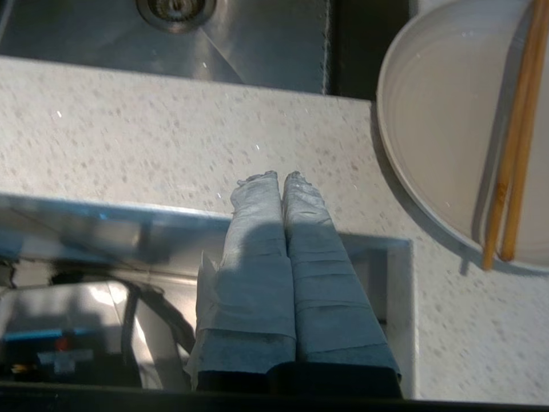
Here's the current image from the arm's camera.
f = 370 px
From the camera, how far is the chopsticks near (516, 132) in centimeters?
24.8

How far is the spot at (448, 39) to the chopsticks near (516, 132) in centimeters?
8.6

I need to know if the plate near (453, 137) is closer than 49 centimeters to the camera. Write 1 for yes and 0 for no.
1

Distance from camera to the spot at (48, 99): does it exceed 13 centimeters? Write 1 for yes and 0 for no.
1

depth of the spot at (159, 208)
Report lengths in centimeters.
23.5

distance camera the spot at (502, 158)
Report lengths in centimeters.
24.7

